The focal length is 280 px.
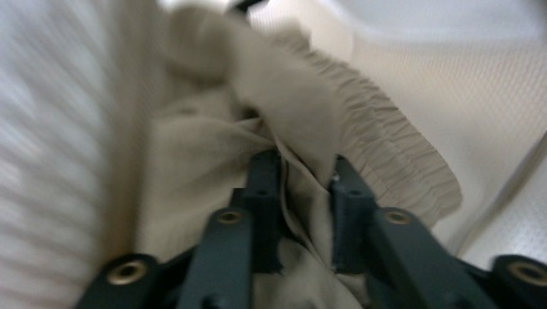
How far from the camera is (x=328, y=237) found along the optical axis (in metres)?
0.081

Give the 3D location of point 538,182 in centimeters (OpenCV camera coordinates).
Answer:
(17.1, 1.8, 17.9)

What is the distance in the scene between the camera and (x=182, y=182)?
0.090m

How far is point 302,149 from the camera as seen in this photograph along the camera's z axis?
0.086 m

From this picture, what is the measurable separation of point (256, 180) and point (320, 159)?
0.069ft

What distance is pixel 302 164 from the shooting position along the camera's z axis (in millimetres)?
86

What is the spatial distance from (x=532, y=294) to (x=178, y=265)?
2.66 inches

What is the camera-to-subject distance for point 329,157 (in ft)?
0.281

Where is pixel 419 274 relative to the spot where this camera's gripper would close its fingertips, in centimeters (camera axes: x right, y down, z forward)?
(1.8, 1.5, -6.2)

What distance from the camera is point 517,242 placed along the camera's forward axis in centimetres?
16.8

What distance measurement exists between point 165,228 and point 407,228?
2.70 inches

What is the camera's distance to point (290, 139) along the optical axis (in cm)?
8.6

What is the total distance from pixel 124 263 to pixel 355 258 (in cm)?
5.6

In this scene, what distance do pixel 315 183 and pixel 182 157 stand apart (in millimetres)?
43

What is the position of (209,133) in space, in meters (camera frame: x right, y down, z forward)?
(-0.020, -0.007, 0.089)

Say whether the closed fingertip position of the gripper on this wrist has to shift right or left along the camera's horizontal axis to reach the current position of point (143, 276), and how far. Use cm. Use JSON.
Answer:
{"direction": "left", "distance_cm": 3.5}

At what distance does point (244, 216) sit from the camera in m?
0.067

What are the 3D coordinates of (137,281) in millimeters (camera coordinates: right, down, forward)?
(-26, 24, 52)

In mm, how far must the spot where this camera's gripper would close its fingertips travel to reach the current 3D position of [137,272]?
71

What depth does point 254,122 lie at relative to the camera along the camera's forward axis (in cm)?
9.1

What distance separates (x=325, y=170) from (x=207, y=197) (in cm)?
3.9
